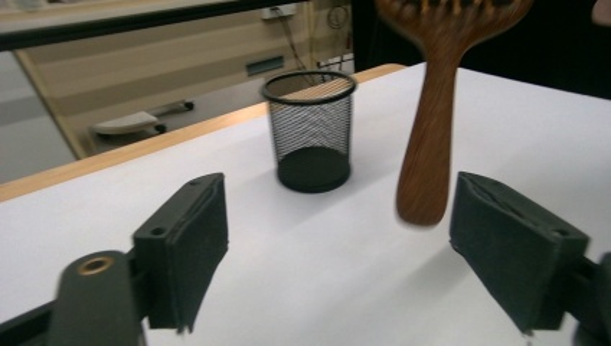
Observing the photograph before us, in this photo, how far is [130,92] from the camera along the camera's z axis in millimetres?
1263

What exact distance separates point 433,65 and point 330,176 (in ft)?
0.511

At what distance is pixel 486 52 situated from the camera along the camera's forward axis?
99.3cm

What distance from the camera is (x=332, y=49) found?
1691 mm

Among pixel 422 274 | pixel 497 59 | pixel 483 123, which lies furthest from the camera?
pixel 497 59

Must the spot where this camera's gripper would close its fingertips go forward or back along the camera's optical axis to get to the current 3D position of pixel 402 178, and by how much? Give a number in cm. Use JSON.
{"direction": "forward", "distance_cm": 7.3}

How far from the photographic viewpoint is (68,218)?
310 millimetres

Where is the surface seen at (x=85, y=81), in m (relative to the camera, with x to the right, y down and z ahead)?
(-0.825, -0.342, 1.159)

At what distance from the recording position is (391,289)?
0.217 meters

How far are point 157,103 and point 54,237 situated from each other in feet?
3.883

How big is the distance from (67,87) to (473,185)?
1.432 metres

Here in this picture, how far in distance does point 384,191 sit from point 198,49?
4.170 ft

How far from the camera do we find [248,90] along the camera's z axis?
7.453ft

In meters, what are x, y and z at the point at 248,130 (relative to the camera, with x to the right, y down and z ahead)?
(-0.081, -0.060, 0.439)

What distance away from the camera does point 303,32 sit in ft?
5.091

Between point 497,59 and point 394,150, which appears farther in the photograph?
point 497,59

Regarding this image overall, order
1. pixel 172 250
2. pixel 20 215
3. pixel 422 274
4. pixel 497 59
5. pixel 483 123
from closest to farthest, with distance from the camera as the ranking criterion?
1. pixel 172 250
2. pixel 422 274
3. pixel 20 215
4. pixel 483 123
5. pixel 497 59

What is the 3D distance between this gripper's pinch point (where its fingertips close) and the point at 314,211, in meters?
0.180

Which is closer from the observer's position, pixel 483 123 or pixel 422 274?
pixel 422 274

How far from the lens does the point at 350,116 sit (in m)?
0.292

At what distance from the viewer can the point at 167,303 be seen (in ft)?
0.230

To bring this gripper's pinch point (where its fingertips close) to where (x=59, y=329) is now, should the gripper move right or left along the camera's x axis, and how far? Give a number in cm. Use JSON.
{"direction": "left", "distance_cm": 4.8}

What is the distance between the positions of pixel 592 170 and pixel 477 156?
0.335ft

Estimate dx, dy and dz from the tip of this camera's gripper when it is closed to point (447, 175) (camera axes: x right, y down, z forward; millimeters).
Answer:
(72, -6, 66)

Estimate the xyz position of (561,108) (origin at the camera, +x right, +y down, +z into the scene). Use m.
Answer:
(0.346, -0.087, 0.421)

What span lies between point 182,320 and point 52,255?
276mm
